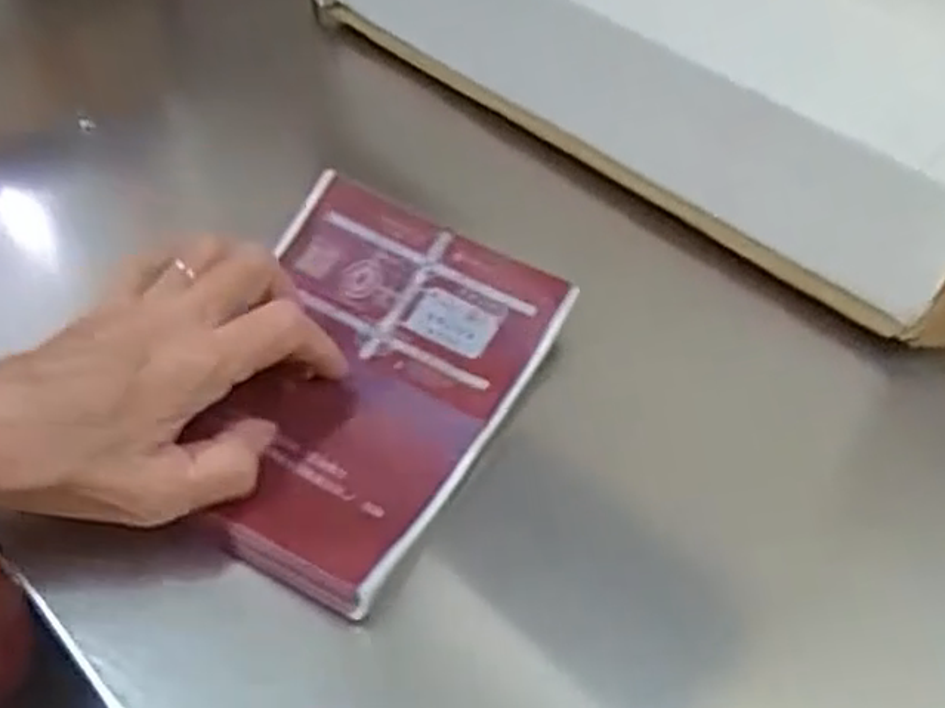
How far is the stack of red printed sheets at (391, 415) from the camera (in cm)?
39.5
